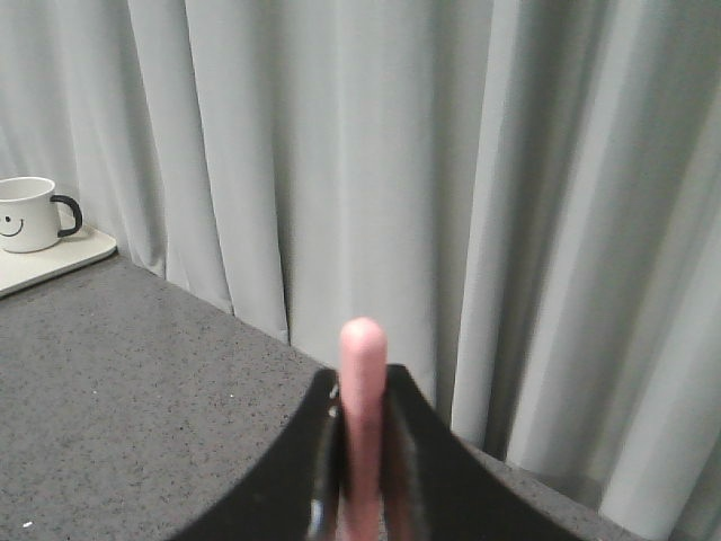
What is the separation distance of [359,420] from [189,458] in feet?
1.528

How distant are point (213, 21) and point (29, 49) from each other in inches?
16.17

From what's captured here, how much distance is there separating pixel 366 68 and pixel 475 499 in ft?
1.390

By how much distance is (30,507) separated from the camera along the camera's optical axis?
1.491 feet

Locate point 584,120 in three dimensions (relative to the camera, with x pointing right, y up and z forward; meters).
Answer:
(0.162, 0.098, 0.400)

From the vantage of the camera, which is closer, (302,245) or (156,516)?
(156,516)

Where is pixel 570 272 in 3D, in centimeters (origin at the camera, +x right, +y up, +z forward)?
(16.2, -1.1, 42.3)

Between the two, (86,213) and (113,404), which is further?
(86,213)

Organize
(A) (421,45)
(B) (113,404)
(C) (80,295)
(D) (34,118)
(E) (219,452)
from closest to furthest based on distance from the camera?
1. (A) (421,45)
2. (E) (219,452)
3. (B) (113,404)
4. (C) (80,295)
5. (D) (34,118)

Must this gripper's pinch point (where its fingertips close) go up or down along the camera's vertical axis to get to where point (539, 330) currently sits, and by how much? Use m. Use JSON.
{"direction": "down", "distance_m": 0.030}

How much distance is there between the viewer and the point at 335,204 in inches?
21.76

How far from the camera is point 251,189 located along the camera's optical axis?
57.8 cm

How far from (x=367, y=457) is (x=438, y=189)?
0.401 meters

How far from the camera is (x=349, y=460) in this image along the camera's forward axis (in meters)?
0.078

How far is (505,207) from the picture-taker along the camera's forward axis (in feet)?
1.435

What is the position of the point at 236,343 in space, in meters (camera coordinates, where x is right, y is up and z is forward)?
(-0.143, -0.101, 0.656)

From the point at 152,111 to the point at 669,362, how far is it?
558 mm

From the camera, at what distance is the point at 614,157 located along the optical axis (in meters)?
0.378

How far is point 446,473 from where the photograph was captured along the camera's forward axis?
0.074 m

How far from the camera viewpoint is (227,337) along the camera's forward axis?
0.664 metres

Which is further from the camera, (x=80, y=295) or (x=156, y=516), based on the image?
(x=80, y=295)

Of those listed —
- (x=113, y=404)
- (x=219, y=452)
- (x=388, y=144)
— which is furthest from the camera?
(x=113, y=404)

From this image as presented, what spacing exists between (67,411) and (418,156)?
420mm

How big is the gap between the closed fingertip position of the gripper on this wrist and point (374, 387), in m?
0.020

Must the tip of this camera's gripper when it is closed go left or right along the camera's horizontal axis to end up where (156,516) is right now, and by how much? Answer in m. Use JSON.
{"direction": "left", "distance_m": 0.165}

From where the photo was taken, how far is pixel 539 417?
19.37 inches

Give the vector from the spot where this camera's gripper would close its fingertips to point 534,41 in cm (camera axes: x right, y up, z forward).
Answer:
(11.9, 18.1, 26.9)
